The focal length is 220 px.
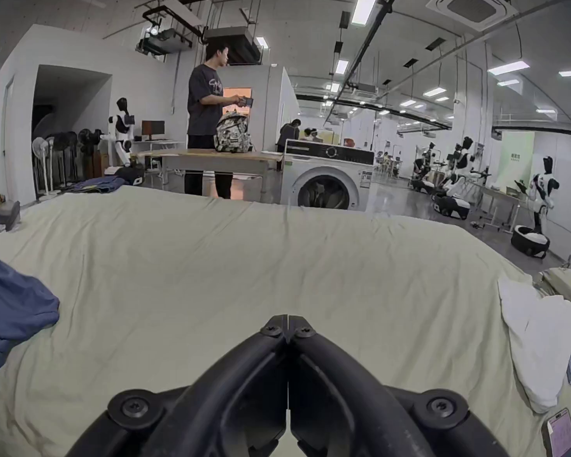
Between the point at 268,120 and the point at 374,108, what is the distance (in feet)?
11.778

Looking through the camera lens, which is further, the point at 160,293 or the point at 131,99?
the point at 131,99

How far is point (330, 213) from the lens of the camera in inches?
32.83

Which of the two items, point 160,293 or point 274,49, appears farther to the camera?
point 274,49

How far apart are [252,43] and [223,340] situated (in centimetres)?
636.0

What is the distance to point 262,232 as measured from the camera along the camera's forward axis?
0.619 meters

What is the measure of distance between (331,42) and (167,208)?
27.185 feet

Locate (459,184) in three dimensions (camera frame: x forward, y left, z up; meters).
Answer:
(3.274, -3.286, 0.796)

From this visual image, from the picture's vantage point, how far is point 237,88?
5466 mm

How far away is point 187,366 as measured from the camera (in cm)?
22.8

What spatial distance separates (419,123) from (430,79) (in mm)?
1818

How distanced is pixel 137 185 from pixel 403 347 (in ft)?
13.524

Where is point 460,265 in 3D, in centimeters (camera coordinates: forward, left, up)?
(49.7, -49.9, -11.1)

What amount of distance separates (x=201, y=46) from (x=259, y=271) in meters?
6.986

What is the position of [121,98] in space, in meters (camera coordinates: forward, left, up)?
(2.592, 2.757, 2.134)

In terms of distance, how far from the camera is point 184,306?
0.323m

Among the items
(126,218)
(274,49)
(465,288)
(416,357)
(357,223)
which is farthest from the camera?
(274,49)

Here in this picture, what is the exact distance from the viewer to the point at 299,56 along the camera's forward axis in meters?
6.266

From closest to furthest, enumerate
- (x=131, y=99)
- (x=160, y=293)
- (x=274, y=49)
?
(x=160, y=293)
(x=131, y=99)
(x=274, y=49)

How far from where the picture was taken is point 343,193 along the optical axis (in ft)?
4.710

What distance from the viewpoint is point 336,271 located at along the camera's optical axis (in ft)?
1.504

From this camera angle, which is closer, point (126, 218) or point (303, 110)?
point (126, 218)

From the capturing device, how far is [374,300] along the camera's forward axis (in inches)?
14.74
